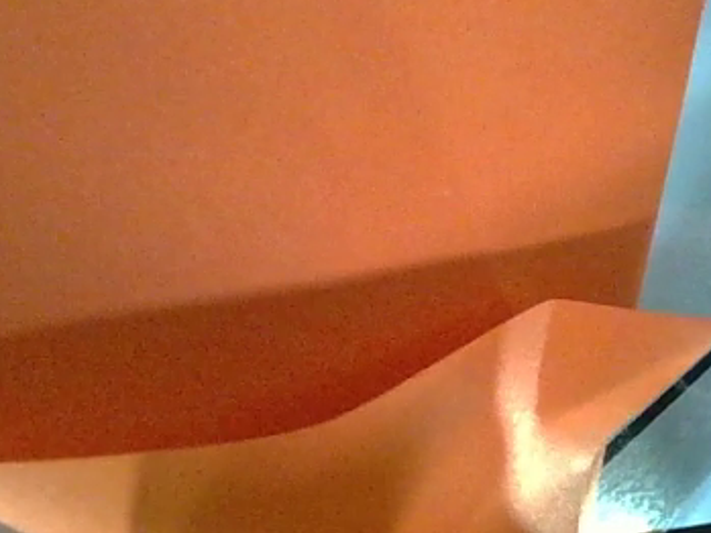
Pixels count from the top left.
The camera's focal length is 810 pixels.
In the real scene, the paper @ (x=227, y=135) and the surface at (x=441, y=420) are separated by 4 centimetres, point to point.
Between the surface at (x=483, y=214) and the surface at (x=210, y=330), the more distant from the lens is the surface at (x=483, y=214).
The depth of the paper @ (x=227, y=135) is 6 centimetres.
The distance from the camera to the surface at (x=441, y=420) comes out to 9 centimetres.
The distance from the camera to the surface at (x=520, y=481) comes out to 11 centimetres.
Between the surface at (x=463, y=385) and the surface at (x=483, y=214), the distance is 2 centimetres.
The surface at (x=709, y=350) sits 15 centimetres from the camera.
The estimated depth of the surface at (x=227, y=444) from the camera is 7 centimetres.
